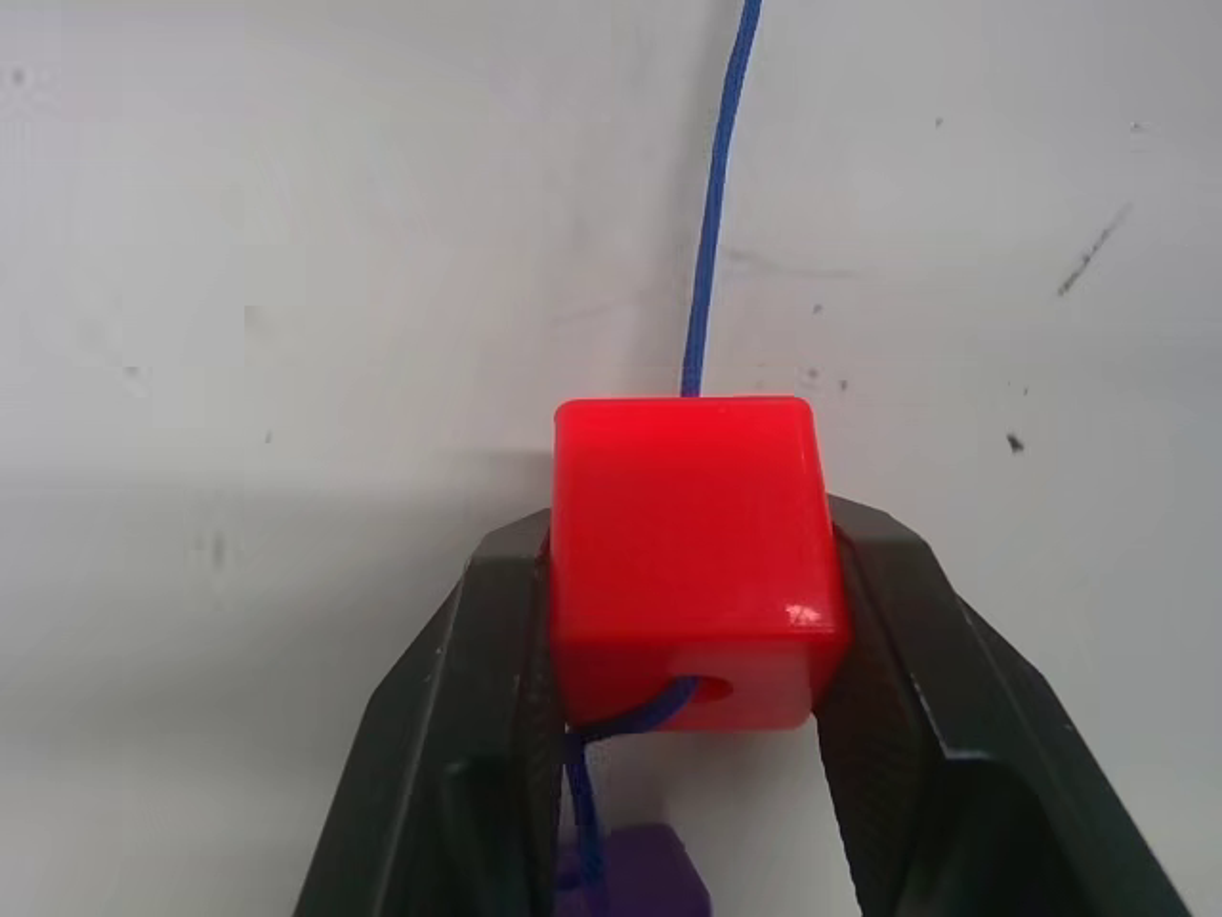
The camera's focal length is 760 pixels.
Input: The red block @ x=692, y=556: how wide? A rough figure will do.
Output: Around 1 inch.
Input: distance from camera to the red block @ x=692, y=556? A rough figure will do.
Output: Around 3 inches.
